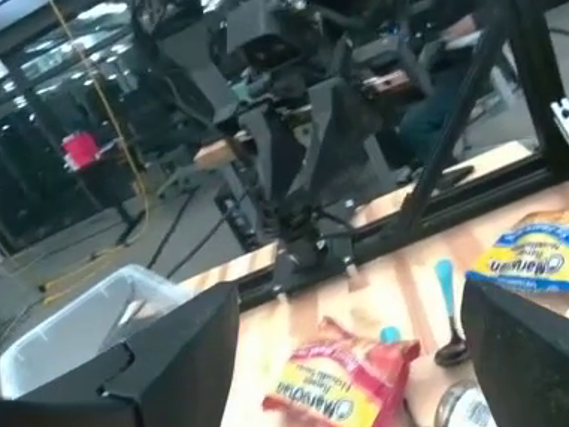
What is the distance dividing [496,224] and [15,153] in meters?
5.159

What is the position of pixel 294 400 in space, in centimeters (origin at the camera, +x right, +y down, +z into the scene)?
(1.0, 17.6, 45.2)

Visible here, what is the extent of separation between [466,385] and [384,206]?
475 millimetres

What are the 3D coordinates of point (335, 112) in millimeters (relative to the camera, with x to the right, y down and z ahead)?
(36, -71, 343)

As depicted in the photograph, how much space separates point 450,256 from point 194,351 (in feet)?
1.867

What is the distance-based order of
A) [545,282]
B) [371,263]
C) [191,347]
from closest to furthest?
1. [191,347]
2. [545,282]
3. [371,263]

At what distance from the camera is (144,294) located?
65.2 cm

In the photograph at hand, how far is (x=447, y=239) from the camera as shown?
63.2 centimetres

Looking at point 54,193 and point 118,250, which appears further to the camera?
point 54,193

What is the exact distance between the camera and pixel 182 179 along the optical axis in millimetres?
4896

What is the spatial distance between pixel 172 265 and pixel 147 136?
169.8 cm

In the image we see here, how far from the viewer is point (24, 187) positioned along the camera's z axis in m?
4.963

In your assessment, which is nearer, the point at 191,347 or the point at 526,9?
the point at 191,347

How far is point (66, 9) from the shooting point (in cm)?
441.0

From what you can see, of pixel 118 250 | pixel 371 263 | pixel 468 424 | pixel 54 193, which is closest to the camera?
pixel 468 424

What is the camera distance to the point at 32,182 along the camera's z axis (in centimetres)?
494.4

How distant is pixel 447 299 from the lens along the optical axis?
52.3 centimetres

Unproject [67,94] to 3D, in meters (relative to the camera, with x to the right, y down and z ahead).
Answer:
(-2.016, -1.109, 4.649)

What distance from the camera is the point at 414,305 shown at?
548 millimetres

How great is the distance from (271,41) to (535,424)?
0.318 m

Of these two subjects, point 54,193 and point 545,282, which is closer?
point 545,282

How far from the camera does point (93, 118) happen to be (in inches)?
185.27

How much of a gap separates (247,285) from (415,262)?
0.884 feet
